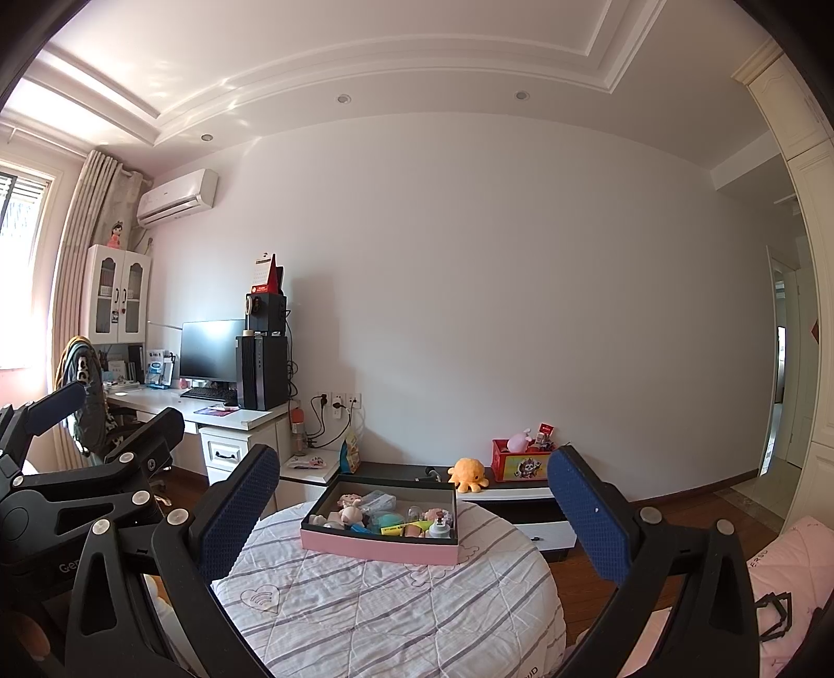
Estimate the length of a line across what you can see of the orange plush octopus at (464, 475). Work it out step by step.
Real span ≈ 17.1 cm
Opposite edges: (448, 477), (485, 474)
Span in pixels = √((485 - 448)² + (477 - 474)²) = 37 px
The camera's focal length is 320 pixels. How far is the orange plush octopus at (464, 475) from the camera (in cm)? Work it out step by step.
Distance from the camera = focal length · real span / span in pixels = 320 · 17.1 / 37 = 147.9 cm
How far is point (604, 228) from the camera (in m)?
1.584
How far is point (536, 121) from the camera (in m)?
1.584
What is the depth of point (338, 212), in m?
1.725
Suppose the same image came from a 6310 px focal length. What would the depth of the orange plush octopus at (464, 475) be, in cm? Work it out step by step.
Distance from the camera = focal length · real span / span in pixels = 6310 · 17.1 / 37 = 2916.2 cm
